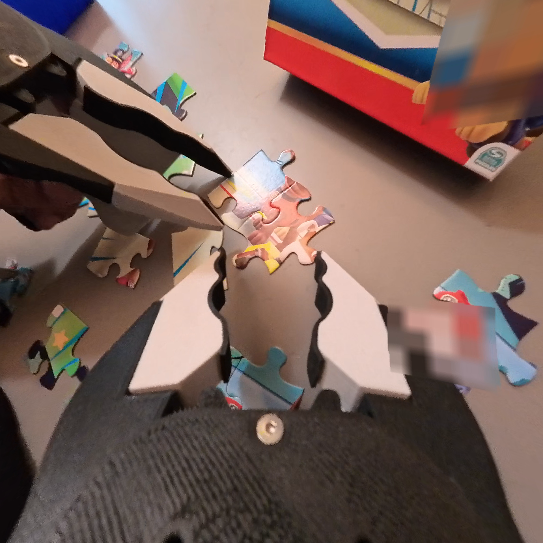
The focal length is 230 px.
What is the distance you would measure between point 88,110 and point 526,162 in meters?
0.262

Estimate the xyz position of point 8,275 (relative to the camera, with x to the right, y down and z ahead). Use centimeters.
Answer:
(-26.6, 0.4, 23.0)

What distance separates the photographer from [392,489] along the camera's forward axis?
0.042m

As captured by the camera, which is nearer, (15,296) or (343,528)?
(343,528)

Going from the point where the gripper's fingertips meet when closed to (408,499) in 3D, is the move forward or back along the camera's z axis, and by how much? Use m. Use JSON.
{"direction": "back", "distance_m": 0.112}

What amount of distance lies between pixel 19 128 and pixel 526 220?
0.256m

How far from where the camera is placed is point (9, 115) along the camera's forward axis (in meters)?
0.096

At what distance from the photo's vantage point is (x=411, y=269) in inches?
5.50

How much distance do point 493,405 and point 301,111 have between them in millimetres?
228

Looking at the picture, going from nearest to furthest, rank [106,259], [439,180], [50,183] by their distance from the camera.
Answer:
[50,183] < [439,180] < [106,259]

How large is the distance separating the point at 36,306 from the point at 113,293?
88mm

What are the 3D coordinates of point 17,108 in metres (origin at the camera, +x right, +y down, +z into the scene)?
(-0.117, -0.075, 0.105)

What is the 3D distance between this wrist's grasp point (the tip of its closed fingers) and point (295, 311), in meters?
0.044

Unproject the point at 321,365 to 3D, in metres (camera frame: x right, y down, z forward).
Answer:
(0.016, 0.030, 0.072)

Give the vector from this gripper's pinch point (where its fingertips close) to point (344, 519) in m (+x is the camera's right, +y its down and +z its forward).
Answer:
(0.012, 0.056, -0.114)

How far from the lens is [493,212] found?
0.444 feet

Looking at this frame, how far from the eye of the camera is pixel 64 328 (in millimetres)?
197

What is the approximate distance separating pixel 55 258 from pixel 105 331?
0.100m

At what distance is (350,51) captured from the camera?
0.135m

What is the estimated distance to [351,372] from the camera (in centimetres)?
6.5

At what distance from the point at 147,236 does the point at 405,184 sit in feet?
0.668

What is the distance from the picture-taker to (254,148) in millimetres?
189

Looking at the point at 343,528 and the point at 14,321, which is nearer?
the point at 343,528

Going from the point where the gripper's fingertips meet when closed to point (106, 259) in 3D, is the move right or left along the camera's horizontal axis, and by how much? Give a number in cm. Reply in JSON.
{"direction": "left", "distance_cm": 14.7}

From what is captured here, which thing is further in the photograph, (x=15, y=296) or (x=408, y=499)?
(x=15, y=296)

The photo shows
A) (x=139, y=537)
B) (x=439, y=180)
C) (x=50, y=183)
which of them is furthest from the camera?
(x=439, y=180)

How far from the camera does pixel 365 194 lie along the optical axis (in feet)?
0.517
